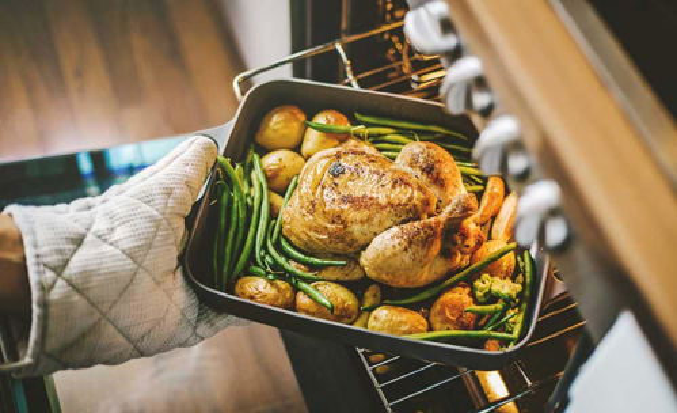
Edge to edge, how wide is the chicken breast @ column 352, row 201, in cm? 9.6 centimeters
Which object is longer along its longest side, the oven dial @ column 542, row 216 or the green bean @ column 453, row 277? the green bean
What is the length of the golden potato @ column 335, row 298 at its widest or tallest, whichever is longer, in cm? 6.0 centimeters
closer one? the oven dial @ column 542, row 216 / the green bean @ column 453, row 277 the oven dial
